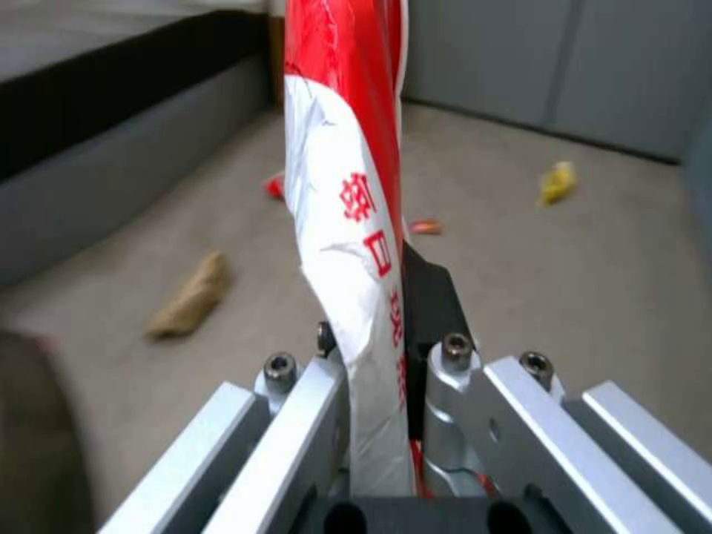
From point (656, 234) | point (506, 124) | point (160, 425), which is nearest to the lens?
point (160, 425)

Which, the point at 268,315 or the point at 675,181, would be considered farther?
the point at 675,181

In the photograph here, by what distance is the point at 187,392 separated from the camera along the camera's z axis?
63.1 centimetres

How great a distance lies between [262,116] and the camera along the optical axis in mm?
1329

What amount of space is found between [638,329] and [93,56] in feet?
3.960

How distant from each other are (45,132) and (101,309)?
0.963 feet

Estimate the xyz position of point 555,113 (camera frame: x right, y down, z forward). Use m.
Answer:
(0.665, -0.388, 1.201)

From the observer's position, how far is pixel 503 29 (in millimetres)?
1166

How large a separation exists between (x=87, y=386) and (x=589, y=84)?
1432mm

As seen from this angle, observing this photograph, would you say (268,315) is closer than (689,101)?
Yes

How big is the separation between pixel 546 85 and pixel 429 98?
1.316 ft

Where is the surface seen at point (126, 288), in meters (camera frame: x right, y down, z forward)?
(-0.509, 0.036, 0.791)

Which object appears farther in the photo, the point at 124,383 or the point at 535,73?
the point at 535,73

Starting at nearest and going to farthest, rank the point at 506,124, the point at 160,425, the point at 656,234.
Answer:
the point at 160,425 → the point at 656,234 → the point at 506,124

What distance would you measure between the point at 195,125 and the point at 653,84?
1.348 meters

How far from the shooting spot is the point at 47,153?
747 mm

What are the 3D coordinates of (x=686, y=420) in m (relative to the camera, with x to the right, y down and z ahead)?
(0.530, 0.186, 0.577)

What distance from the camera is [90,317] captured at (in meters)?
0.740

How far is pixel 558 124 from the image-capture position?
1213 millimetres

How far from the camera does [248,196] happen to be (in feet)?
3.321

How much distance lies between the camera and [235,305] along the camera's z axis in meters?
0.759

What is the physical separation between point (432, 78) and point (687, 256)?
86.2 cm

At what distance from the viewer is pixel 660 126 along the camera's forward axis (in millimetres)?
1087
